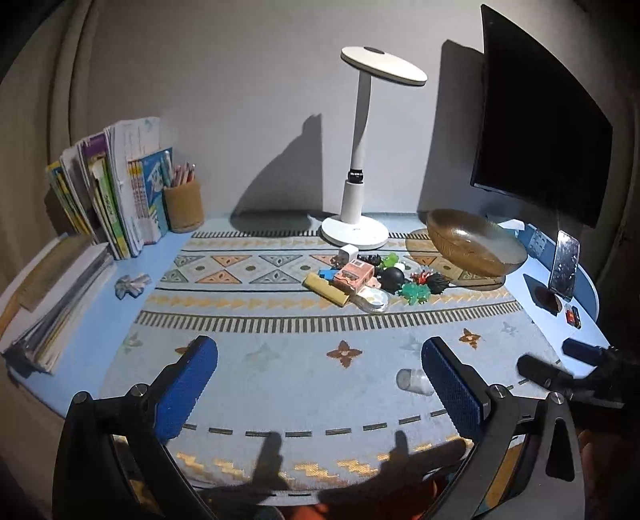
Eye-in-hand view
Is the camera closer to the point at 200,74 than to the point at 374,70? (yes/no)
=> no
What depth does the camera see the point at 268,369 at? Answer in a sentence.
=> The distance between the camera and the point at 268,369 comes out to 268 mm.
which is deeper the point at 445,211 or the point at 207,281
Answer in a sentence.
=> Looking at the point at 445,211 and the point at 207,281, the one further back is the point at 445,211.
How much farther from the camera is the point at 244,269 than the point at 204,409? Answer in a sentence.
=> Along the optical axis, the point at 244,269 lies beyond the point at 204,409 by 218 mm.
how far the point at 445,211 from the point at 207,281
Answer in a sentence.
=> From the point at 445,211 to the point at 207,281 it is 570 mm.
what's the real distance the point at 204,409 to the point at 374,70
Answer in a sentence.
=> The point at 204,409 and the point at 374,70 are 496 mm apart.
